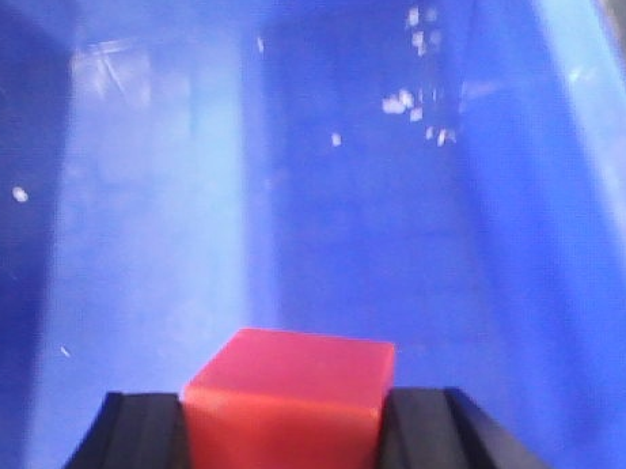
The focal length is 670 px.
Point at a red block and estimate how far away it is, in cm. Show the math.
Pixel: (284, 407)
Endpoints: (190, 448), (374, 467)
Size in pixels = √((374 − 190)² + (467 − 448)²) = 185 px
Real size ≈ 3.0 cm
Distance = focal length × real size / size in pixels = 670 × 3.0 / 185 = 10.9 cm
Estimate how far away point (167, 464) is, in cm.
9.2
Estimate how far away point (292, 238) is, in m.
0.381
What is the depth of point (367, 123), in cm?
41.3
